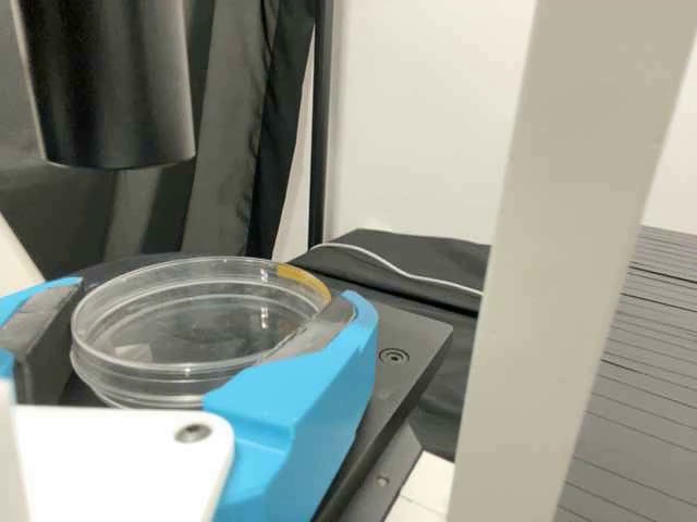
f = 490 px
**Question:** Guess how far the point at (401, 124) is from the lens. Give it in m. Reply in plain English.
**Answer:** The depth of the point at (401, 124) is 0.916 metres.

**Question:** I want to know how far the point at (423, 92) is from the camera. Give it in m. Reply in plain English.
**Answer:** The point at (423, 92) has a depth from the camera of 0.879 metres.

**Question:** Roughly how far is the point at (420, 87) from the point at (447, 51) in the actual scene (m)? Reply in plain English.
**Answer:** The Euclidean distance from the point at (420, 87) to the point at (447, 51) measures 0.072 metres.

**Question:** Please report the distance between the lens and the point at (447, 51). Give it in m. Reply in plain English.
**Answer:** The image puts the point at (447, 51) at a depth of 0.837 metres.

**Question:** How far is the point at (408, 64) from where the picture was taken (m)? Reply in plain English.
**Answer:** Looking through the camera, the point at (408, 64) is about 0.876 metres away.

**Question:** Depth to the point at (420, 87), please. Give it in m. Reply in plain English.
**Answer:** The distance from the camera to the point at (420, 87) comes out to 0.878 metres.

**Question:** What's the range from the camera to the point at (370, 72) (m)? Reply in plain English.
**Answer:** In this image, the depth of the point at (370, 72) is roughly 0.917 metres.

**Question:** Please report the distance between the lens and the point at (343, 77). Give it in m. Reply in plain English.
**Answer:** In camera coordinates, the point at (343, 77) has a depth of 0.949 metres.

